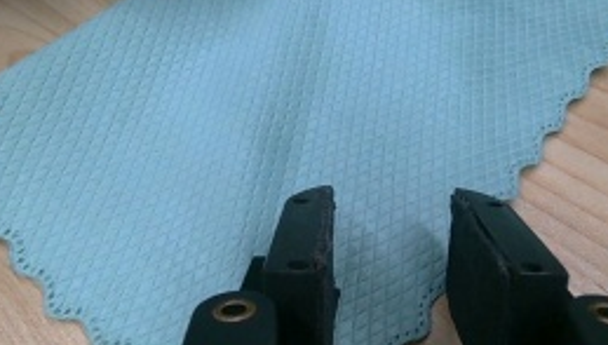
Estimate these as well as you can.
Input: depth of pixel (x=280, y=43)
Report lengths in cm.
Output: 15
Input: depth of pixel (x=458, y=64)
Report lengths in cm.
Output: 14
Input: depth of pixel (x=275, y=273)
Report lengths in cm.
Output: 7
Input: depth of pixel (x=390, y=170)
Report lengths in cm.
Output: 11
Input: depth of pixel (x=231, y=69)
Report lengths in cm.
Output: 15
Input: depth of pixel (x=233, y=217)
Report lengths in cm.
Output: 10
